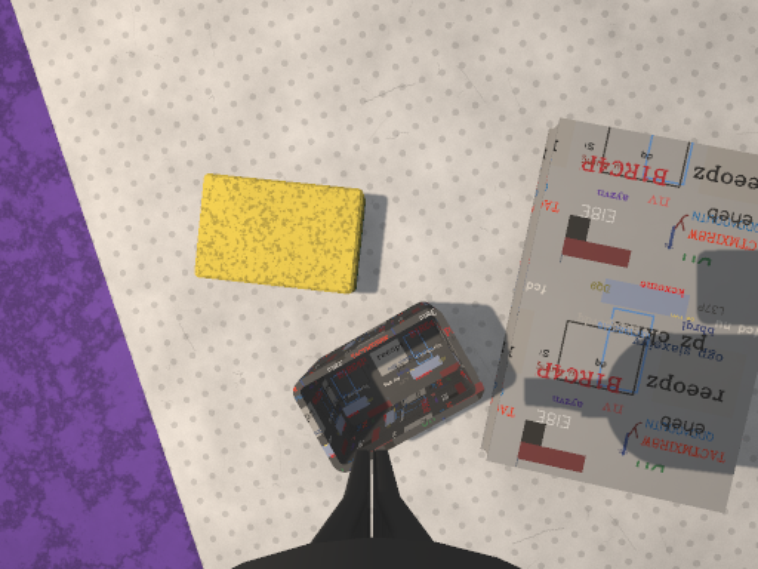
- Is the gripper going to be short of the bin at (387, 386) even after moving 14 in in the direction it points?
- Nope
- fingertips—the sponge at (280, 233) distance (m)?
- It's 0.177 m.
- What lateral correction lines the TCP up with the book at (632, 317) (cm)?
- Best guess: 17.8 cm right.
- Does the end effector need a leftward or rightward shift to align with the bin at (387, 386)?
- My answer: right.
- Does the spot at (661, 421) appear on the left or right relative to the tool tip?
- Confirmed: right.
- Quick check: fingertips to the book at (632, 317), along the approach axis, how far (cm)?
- The book at (632, 317) is 12.6 cm ahead.
